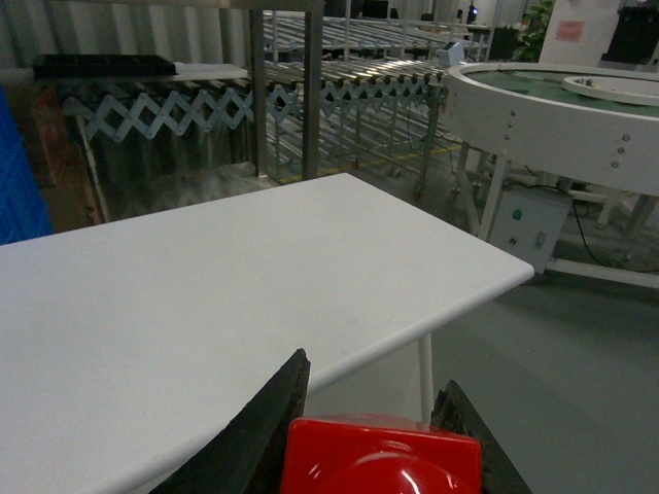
As the crow flies, the surface at 308,437 to the white table @ 185,309 is 19.2 in.
The surface at 308,437 lies at roughly 2.7 in from the camera.
The direct distance between the surface at 285,281 and the red block @ 381,458 works out to 20.5 in.
